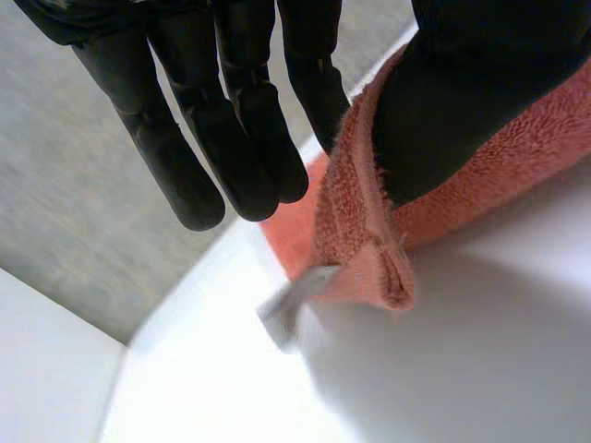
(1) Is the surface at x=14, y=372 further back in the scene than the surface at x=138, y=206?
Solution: no
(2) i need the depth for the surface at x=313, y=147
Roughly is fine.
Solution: The distance between the lens and the surface at x=313, y=147 is 56 centimeters.
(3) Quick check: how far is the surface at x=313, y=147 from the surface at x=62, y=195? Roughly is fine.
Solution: The surface at x=313, y=147 and the surface at x=62, y=195 are 37 centimeters apart.
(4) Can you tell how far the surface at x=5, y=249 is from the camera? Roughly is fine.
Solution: The image puts the surface at x=5, y=249 at a depth of 51 centimeters.
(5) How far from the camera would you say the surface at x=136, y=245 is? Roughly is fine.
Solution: The surface at x=136, y=245 lies at roughly 56 centimeters from the camera.
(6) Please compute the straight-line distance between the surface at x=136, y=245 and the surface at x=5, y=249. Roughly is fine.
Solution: The vector from the surface at x=136, y=245 to the surface at x=5, y=249 has a length of 17 centimeters.
